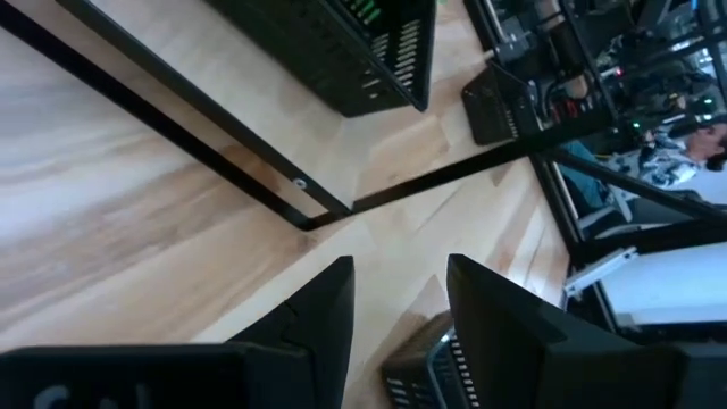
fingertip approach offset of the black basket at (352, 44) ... 0.11 m
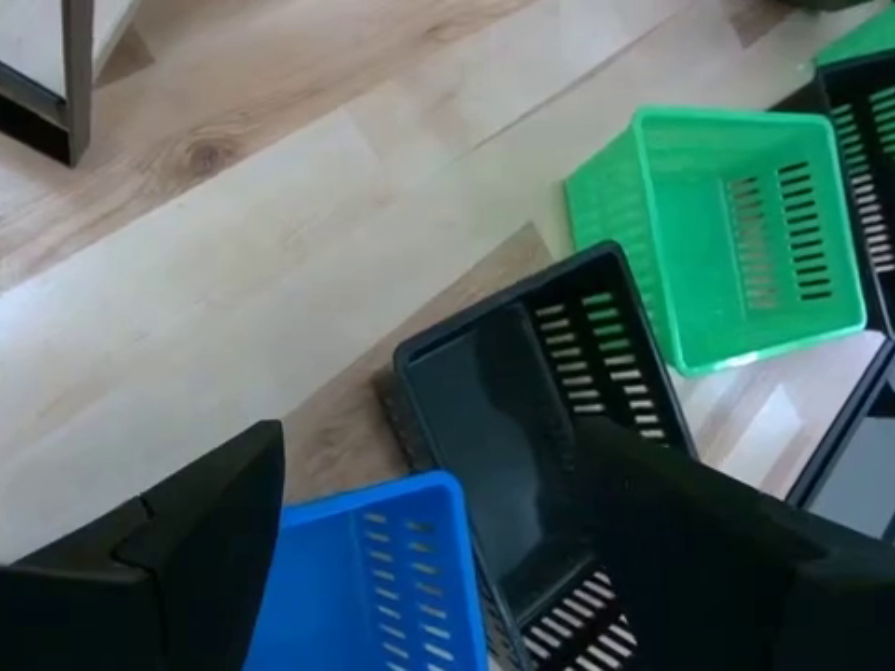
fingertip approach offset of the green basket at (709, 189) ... 0.27 m
